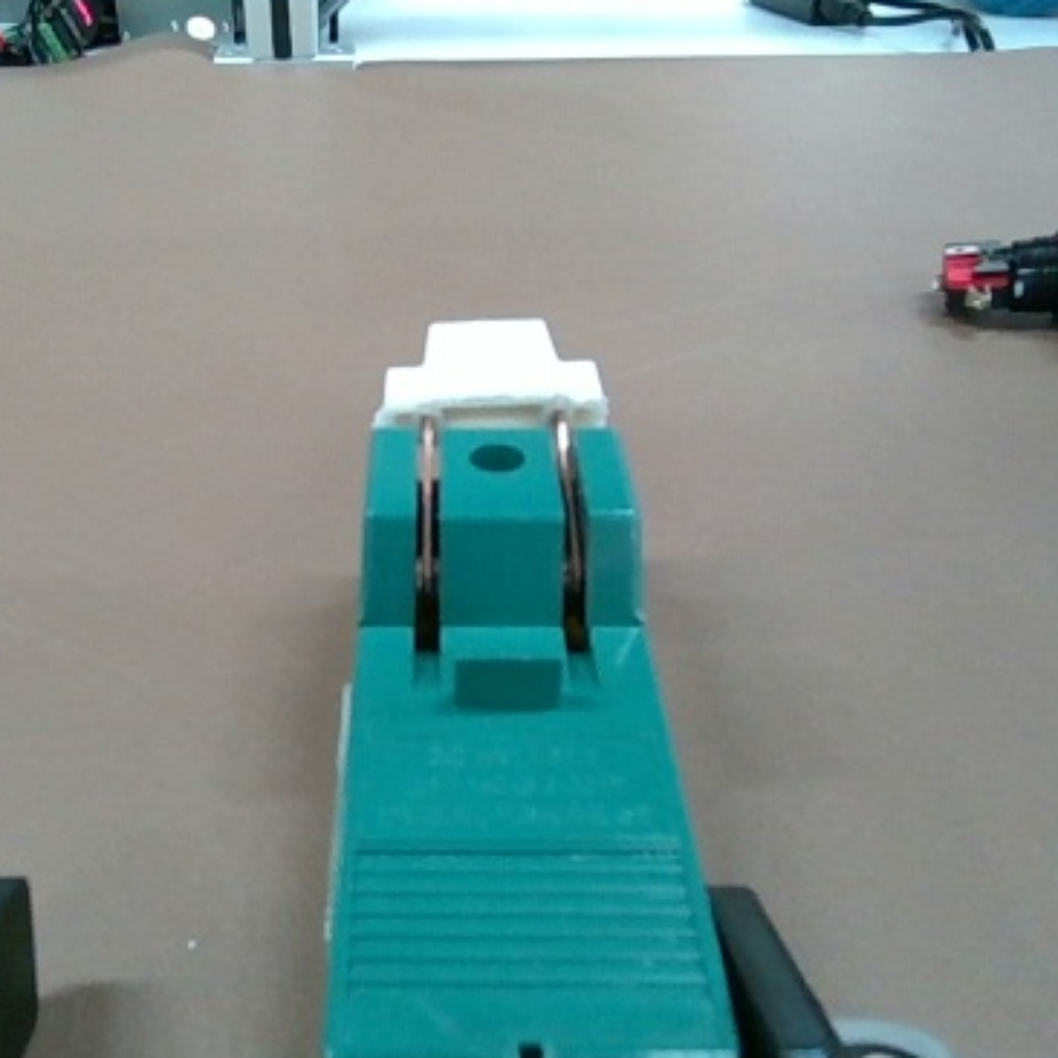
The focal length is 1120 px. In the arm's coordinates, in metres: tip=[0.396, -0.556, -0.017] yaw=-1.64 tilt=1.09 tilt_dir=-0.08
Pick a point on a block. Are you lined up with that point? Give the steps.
Block: pixel (513, 773)
Spot straight below the gripper: (360, 947)
Offset right in the picture ≈ 0.021 m
Offset up in the picture ≈ -0.003 m
Picture right, in the arm's axes = (cos(yaw), sin(yaw)) = (cos(-1.64), sin(-1.64)) = (-0.069, -0.998)
Picture up, in the arm's axes = (-sin(yaw), cos(yaw)) = (0.998, -0.069)
Move = offset right × picture right + offset up × picture up = 0.021 × (-0.069, -0.998) + (-0.003) × (0.998, -0.069) = (-0.004, -0.021) m
Target = tip + move = (0.396, -0.556) + (-0.004, -0.021) = (0.392, -0.577) m
Length of the move = √((-0.004)² + (-0.021)²) = 0.021 m
Lined up (within 0.02 m)? 0.021 ≥ 0.02, so no
